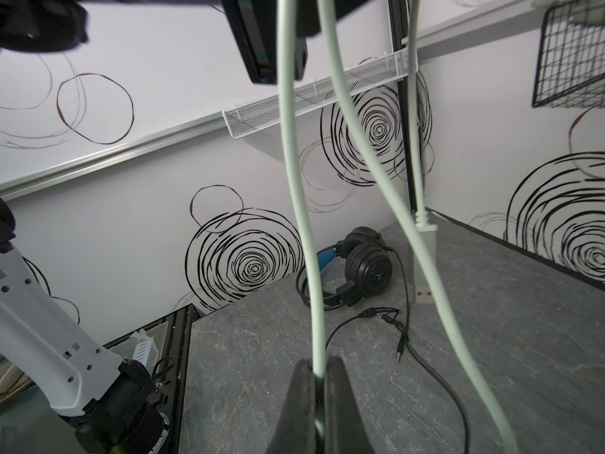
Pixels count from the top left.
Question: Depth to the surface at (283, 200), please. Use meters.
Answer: approximately 0.686m

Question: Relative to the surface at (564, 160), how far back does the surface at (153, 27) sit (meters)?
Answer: approximately 0.070m

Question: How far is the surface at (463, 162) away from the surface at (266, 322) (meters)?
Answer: approximately 0.605m

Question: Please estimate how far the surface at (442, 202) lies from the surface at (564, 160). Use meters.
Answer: approximately 0.315m

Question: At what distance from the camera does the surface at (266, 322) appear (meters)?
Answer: approximately 0.563m

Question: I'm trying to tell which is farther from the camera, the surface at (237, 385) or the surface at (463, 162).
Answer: the surface at (463, 162)

